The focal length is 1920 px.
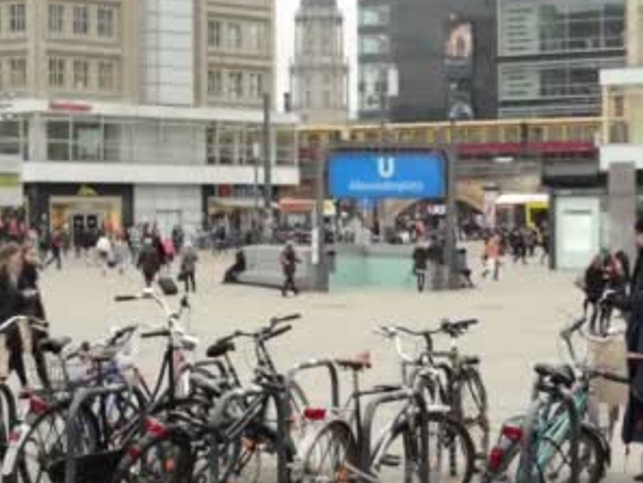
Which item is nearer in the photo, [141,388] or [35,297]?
[141,388]

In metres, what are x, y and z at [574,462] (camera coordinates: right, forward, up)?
(1.48, 11.20, -1.30)

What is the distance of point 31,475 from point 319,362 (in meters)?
2.03

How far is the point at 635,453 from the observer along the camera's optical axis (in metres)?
15.1

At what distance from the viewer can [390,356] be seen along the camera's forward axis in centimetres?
2659

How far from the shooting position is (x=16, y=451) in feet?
39.1

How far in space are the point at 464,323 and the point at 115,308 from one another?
27.7m

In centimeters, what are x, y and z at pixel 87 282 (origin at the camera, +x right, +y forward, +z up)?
(-692, 5763, -122)

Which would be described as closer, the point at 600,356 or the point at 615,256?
the point at 600,356

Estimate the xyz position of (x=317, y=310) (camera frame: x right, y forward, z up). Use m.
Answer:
(-0.09, 39.82, -1.43)

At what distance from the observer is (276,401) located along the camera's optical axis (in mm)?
11829

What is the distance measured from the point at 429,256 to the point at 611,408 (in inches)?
1410

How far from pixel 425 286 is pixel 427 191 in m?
2.61

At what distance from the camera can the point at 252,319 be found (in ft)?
121

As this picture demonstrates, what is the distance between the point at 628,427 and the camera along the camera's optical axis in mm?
10825

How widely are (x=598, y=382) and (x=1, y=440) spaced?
4.07 metres

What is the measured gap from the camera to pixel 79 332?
33.3 meters

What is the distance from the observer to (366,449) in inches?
448

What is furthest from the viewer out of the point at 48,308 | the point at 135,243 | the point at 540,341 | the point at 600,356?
the point at 135,243

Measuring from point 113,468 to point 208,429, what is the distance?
0.74 m

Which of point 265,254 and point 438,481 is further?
point 265,254

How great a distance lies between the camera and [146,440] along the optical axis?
1150cm

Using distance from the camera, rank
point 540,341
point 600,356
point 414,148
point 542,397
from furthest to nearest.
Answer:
1. point 414,148
2. point 540,341
3. point 600,356
4. point 542,397
